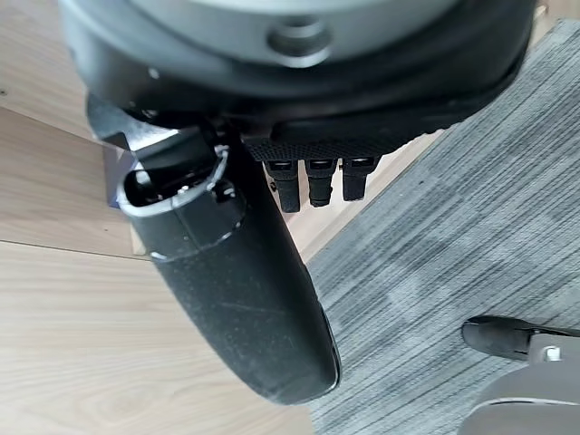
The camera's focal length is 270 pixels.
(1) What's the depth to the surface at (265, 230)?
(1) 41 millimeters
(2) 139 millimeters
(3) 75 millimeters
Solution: 3
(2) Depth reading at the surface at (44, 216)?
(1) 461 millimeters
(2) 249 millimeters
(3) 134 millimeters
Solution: 1
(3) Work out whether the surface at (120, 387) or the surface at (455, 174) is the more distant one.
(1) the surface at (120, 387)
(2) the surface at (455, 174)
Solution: 2
